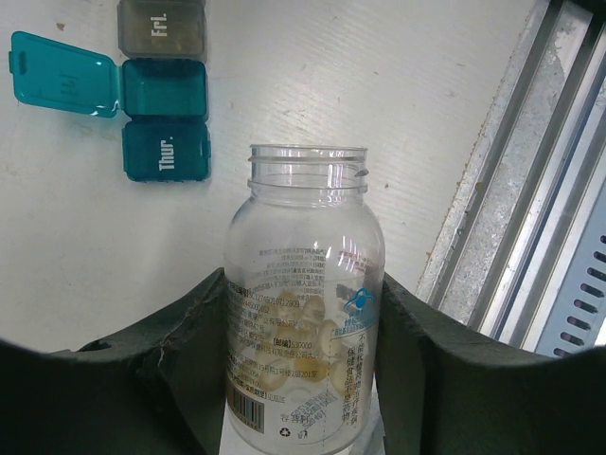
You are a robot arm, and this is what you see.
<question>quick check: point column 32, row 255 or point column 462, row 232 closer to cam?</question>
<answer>Pretty sure it's point column 32, row 255.</answer>
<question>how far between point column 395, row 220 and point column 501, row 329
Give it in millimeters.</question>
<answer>Somewhere around 96 mm.</answer>
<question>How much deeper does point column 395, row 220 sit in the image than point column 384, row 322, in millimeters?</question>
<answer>Point column 395, row 220 is 98 mm farther back.</answer>
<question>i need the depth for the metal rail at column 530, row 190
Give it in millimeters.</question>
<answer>About 226 mm.</answer>
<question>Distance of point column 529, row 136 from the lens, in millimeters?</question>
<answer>Estimated at 224 mm.</answer>
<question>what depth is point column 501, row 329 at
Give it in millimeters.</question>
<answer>225 mm.</answer>
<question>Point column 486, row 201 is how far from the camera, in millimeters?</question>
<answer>About 222 mm from the camera.</answer>
